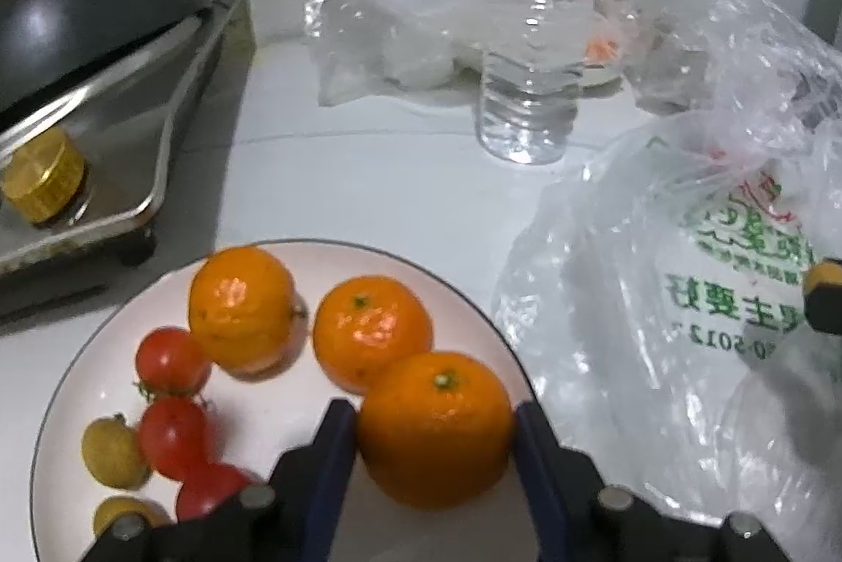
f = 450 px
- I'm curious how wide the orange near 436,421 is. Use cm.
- 4.0cm wide.
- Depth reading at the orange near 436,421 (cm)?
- The depth is 10.3cm.
